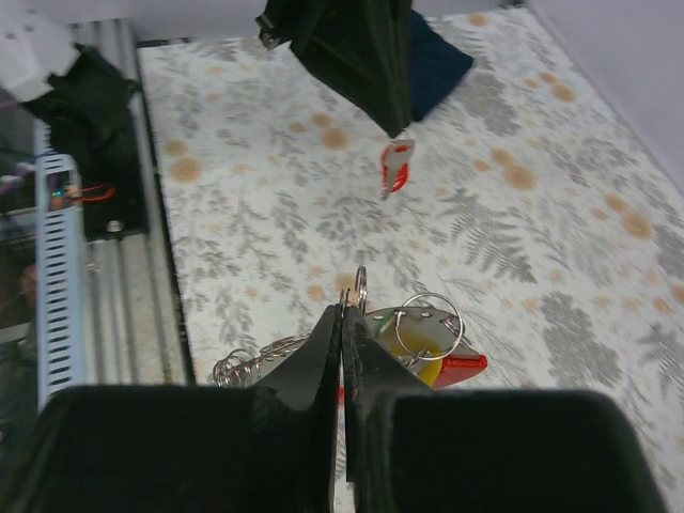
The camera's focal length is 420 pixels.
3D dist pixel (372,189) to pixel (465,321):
8.0 inches.
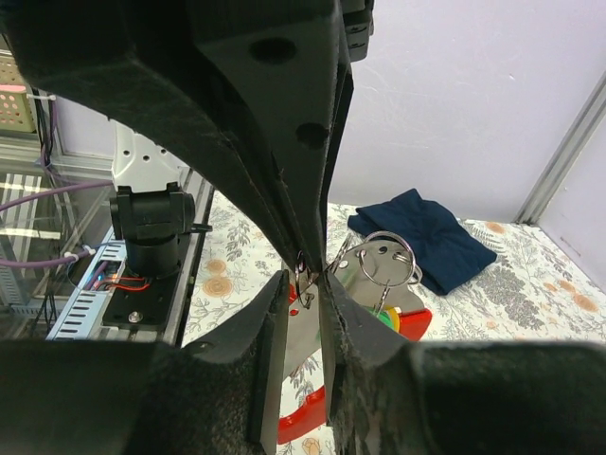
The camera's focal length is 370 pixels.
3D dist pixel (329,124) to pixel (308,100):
0.5 inches.
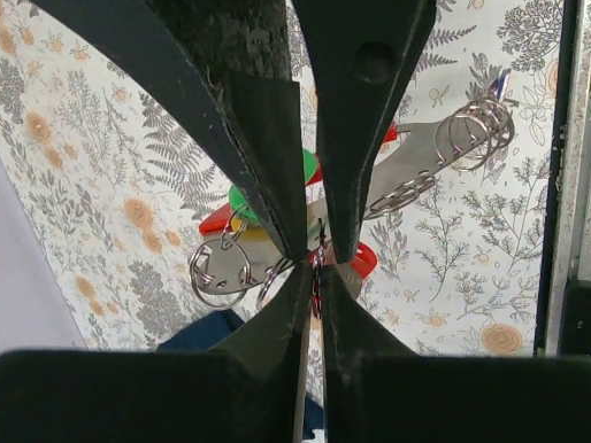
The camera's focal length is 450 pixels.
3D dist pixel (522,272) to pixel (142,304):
20.5 inches.
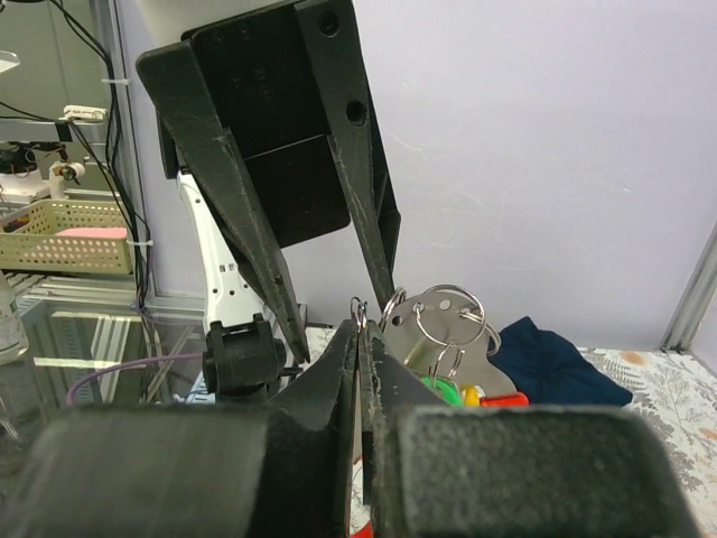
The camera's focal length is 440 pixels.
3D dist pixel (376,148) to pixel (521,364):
22.5 inches.
